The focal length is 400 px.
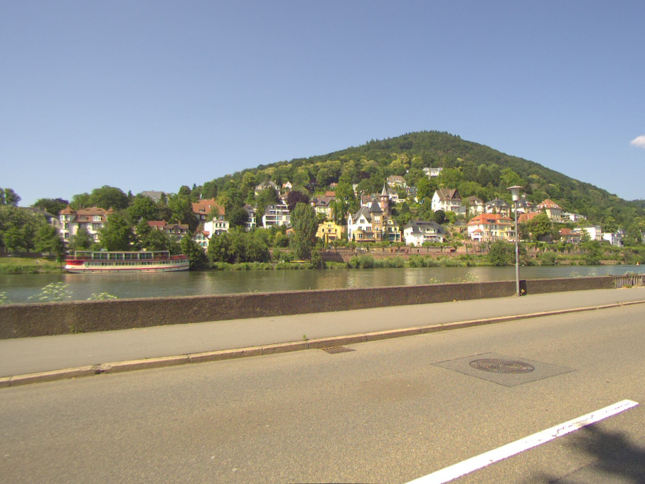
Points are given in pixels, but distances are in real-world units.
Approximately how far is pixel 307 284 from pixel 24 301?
23.7ft

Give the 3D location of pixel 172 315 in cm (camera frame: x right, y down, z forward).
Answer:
(-329, 156, 883)

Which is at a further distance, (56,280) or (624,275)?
(624,275)

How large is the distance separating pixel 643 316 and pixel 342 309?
756 centimetres

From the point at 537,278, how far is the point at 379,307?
8539 millimetres

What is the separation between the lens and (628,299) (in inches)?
522

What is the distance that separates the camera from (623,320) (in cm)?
901

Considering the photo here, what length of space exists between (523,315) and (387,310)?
357 cm

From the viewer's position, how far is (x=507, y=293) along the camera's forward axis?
14474mm

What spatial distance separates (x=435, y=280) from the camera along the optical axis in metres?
13.4

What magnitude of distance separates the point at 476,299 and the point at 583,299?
12.1ft

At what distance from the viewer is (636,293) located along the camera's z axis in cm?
1458

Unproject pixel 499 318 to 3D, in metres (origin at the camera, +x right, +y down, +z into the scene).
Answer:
(4.46, 1.86, 9.86)

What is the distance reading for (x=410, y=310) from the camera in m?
10.5

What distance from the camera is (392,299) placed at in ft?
39.1

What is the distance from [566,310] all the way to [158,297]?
1086cm

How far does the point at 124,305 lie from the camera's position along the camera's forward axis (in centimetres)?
834

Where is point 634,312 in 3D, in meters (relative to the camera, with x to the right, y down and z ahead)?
(8.39, 1.82, 10.43)

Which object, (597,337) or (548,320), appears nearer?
(597,337)

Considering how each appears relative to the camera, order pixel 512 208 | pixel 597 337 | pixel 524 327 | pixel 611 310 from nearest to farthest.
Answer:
pixel 597 337 < pixel 524 327 < pixel 611 310 < pixel 512 208

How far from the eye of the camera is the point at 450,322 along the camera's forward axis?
9.02 metres

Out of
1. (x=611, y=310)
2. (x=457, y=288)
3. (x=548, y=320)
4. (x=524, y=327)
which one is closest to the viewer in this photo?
(x=524, y=327)

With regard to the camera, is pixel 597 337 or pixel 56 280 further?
pixel 56 280
